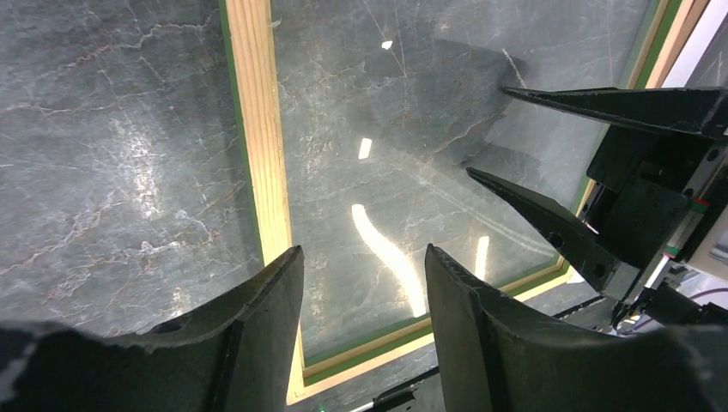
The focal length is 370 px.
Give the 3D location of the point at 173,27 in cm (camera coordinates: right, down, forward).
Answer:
(-8.2, -7.5, 15.4)

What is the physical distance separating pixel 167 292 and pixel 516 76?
264 mm

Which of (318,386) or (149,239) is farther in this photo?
(318,386)

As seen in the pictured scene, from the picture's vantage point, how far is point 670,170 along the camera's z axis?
0.198m

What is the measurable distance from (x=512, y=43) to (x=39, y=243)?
0.934ft

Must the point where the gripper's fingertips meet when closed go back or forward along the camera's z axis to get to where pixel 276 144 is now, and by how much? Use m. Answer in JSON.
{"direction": "forward", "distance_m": 0.030}

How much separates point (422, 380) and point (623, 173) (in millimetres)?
308

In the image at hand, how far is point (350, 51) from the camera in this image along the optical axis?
0.638 ft

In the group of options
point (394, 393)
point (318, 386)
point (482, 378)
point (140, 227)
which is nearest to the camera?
point (482, 378)

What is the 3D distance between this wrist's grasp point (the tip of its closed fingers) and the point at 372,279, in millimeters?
148

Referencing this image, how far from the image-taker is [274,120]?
0.173m

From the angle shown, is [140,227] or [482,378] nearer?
[482,378]

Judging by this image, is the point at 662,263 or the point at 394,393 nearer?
the point at 662,263

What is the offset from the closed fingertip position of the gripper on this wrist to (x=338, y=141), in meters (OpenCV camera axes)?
(-0.016, -0.057, 0.069)

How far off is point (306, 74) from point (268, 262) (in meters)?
0.106

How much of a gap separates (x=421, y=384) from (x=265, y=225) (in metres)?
0.315

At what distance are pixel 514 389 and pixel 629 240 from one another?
0.593ft

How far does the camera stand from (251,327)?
7.9 centimetres

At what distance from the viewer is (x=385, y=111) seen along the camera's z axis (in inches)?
8.76

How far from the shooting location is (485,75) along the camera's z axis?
0.244 m

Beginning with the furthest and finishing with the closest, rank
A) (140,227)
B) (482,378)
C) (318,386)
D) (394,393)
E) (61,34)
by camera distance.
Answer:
(394,393) → (318,386) → (140,227) → (61,34) → (482,378)

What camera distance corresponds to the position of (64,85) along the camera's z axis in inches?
5.80

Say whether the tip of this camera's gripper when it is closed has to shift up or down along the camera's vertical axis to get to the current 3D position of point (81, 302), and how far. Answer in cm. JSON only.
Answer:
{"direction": "down", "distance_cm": 3.2}

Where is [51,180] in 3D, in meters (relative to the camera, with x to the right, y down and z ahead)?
(-0.139, -0.012, 0.161)

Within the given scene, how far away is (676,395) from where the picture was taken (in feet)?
0.106

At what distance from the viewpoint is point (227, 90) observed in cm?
17.6

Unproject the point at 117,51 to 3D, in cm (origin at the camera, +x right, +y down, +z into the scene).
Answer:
(-10.3, -6.3, 15.0)
